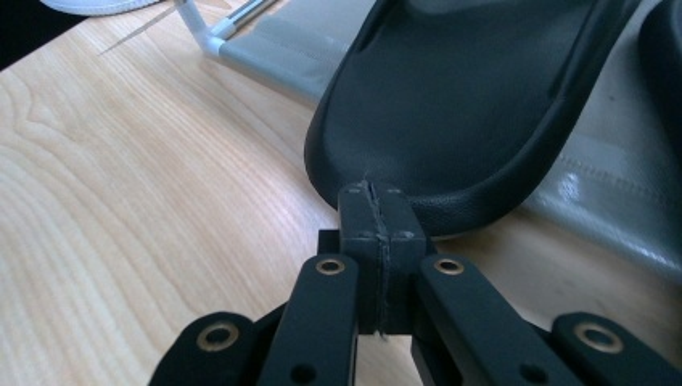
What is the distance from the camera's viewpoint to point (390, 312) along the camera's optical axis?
0.079m

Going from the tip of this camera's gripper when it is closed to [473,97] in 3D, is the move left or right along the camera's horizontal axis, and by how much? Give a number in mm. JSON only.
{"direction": "right", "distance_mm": 34}

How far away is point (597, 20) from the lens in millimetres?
101

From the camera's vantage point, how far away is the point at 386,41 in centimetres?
15.3

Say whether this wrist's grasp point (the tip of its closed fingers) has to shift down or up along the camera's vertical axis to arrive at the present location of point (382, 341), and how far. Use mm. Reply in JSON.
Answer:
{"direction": "down", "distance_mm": 44}

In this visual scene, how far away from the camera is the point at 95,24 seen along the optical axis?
30.1 centimetres

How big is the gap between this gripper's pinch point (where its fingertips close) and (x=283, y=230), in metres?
0.055

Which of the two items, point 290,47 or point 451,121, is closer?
point 451,121

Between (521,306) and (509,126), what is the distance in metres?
0.063

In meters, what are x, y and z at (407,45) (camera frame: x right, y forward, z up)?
(0.029, 0.149, 0.063)

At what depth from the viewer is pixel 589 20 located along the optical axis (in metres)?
0.103

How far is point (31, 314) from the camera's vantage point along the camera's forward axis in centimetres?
15.7

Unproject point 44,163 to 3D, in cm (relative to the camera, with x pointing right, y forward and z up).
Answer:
(-18.2, 21.4, 1.8)

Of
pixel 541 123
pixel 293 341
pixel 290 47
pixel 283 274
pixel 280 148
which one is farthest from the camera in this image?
pixel 290 47

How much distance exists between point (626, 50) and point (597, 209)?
9.5 centimetres

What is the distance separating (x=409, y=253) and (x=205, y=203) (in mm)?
126

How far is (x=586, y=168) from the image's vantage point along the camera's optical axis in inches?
5.40

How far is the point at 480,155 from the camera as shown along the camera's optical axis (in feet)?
0.318

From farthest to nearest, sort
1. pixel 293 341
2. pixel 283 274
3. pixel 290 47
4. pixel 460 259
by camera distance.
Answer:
pixel 290 47 > pixel 283 274 > pixel 460 259 > pixel 293 341

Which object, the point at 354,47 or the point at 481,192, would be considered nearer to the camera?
the point at 481,192

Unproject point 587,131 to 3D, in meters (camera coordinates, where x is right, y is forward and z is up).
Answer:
(0.105, 0.147, 0.026)

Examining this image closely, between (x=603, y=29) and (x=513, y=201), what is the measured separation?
2.34 inches

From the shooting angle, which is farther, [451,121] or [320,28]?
[320,28]

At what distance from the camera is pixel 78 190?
194 mm

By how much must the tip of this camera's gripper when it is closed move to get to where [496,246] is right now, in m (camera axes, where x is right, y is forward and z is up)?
(0.050, 0.020, -0.014)

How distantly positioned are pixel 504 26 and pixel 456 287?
4.31 inches

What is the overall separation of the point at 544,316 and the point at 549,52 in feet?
0.282
